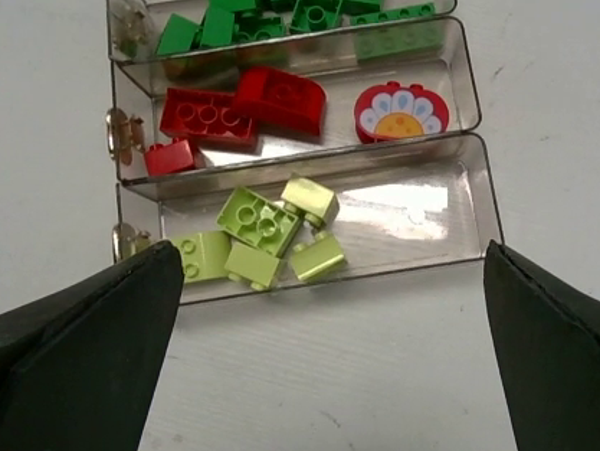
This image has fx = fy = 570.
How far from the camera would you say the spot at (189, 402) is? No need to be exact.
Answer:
~394 mm
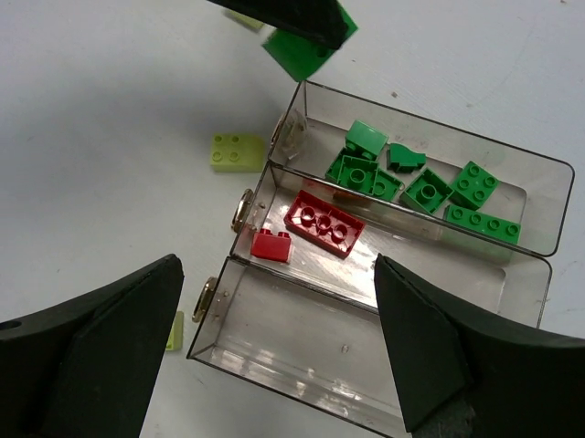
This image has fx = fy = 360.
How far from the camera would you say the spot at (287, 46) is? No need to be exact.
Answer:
~210 mm
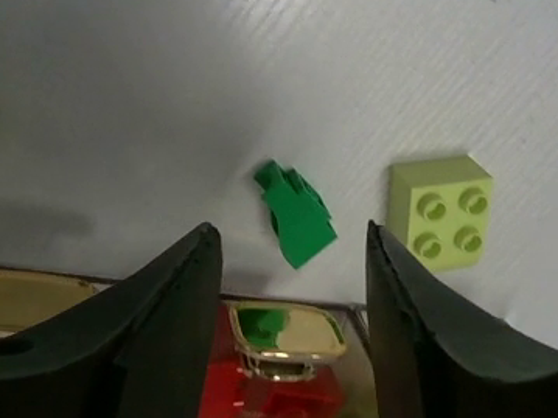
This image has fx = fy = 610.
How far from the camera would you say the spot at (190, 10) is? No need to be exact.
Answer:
~179 mm
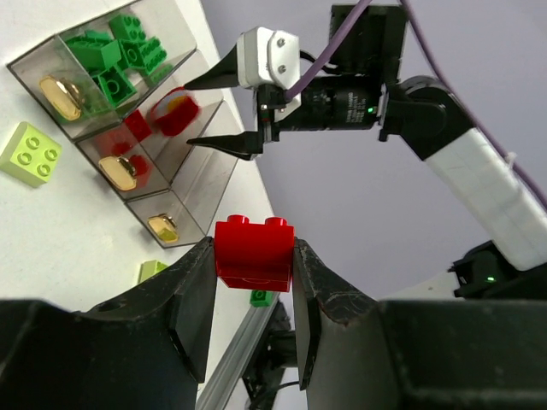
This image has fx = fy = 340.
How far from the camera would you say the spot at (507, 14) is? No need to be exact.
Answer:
~553 mm
